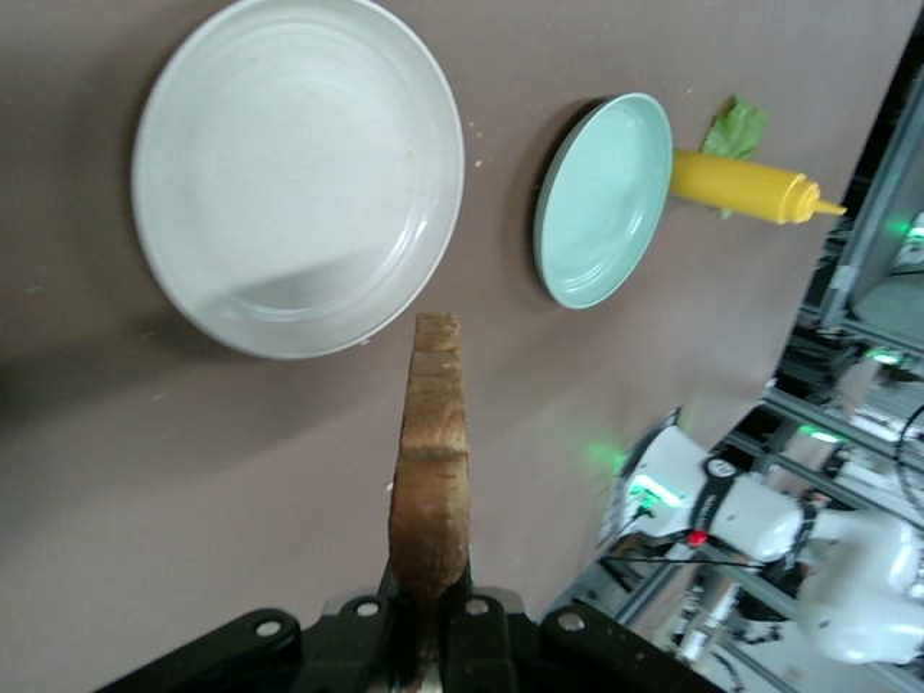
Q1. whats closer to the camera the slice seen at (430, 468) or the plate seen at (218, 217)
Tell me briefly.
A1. the slice

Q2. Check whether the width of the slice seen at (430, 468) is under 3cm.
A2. yes

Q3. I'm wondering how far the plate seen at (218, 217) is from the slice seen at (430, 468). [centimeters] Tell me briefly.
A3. Approximately 22.5cm.

